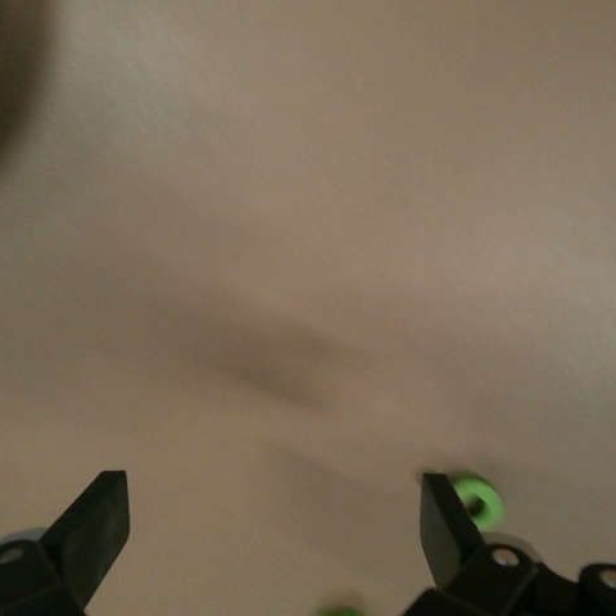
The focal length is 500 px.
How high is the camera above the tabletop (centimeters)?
The camera is 20.7 cm above the tabletop.
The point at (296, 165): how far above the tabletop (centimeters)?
Measured up from the tabletop, the point at (296, 165) is at 0.0 cm.
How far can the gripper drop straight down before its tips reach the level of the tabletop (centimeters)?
The fingertips are 5.9 cm off the tabletop.
